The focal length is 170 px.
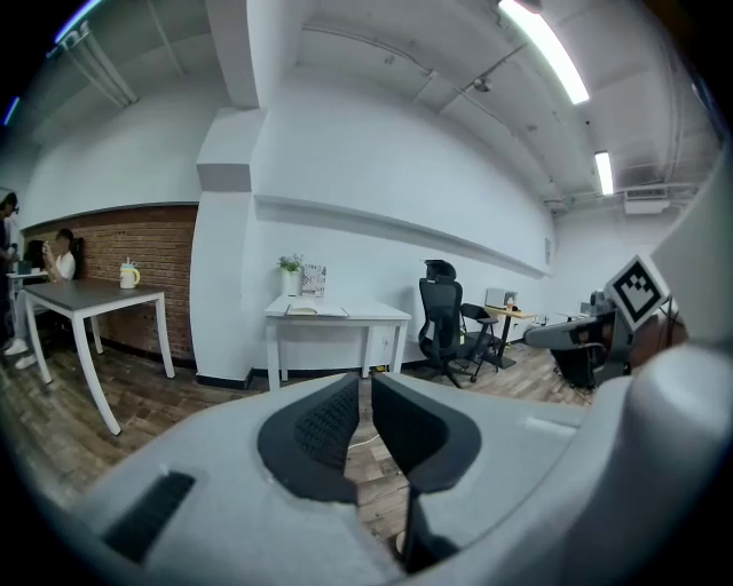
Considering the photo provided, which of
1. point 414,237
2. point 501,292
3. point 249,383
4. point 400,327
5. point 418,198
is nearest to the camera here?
point 400,327

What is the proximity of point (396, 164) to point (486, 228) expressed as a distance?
132.4cm

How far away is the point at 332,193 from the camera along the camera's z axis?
1.214 meters

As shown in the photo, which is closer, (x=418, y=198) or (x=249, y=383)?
(x=249, y=383)

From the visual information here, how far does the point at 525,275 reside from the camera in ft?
8.178

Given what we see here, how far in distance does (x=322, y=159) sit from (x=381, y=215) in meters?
0.666

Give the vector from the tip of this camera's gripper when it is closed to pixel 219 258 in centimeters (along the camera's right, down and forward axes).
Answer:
(-102.7, -27.5, 86.3)

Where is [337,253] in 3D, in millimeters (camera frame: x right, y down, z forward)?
(-249, -308, 1422)

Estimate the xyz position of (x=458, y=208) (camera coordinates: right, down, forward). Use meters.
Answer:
(0.984, -0.875, 1.635)

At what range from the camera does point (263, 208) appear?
46.94 inches

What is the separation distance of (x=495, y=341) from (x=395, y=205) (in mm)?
1947

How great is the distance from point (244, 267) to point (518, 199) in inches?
146.12

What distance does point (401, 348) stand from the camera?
3.429 ft

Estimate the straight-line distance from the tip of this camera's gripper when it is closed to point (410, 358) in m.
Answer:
1.845

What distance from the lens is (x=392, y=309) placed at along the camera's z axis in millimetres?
1179

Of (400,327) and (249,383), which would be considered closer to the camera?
(400,327)

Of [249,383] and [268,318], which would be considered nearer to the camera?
[268,318]

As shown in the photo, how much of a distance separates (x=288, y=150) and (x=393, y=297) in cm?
154.9

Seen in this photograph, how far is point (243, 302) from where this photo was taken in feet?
3.631

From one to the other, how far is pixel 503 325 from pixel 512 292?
780mm

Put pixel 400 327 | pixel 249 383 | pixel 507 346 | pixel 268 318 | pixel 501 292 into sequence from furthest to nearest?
pixel 507 346, pixel 501 292, pixel 249 383, pixel 400 327, pixel 268 318

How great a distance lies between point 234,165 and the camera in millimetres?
812

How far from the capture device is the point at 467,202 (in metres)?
1.677

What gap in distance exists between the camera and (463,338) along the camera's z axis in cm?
141.5

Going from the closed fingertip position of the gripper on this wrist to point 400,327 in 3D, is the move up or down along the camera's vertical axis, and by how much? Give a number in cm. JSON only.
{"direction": "down", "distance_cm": 17.7}

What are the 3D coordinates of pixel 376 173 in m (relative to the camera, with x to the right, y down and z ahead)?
(0.078, -0.996, 1.310)

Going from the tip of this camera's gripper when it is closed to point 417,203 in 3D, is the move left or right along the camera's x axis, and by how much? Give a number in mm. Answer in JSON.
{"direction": "right", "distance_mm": 455}
